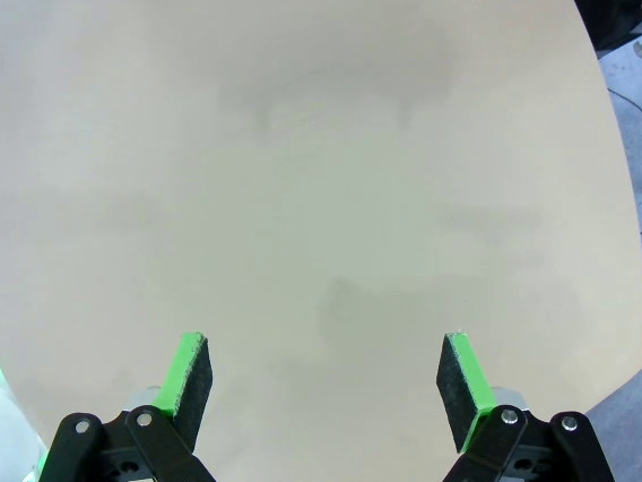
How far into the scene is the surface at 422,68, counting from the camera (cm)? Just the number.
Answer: 27.7
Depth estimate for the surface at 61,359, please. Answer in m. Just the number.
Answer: 0.274
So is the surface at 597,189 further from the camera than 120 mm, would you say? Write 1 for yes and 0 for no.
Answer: 1
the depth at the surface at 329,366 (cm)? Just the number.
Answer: 29.8
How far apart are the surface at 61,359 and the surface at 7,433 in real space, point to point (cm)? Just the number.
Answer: 26.8
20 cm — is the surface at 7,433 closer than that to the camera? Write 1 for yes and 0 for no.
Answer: 0
